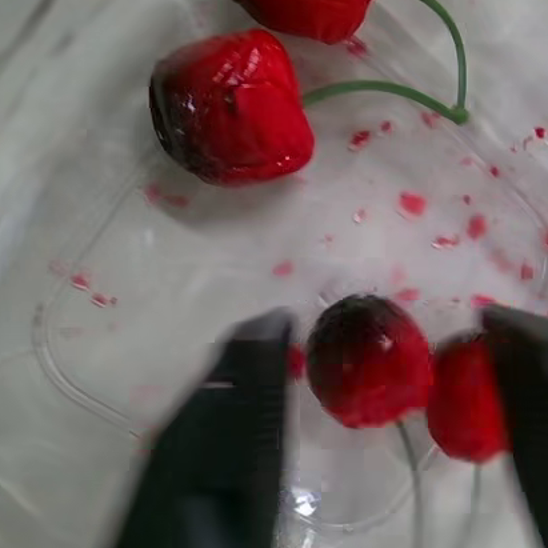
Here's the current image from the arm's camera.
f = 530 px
Would cropping away the right half of the photo leave the red cherry at (x=367, y=348) in it?
Answer: No.
With the camera held level facing south, which way from centre lies the red cherry at (x=367, y=348), east or west?
Answer: West.
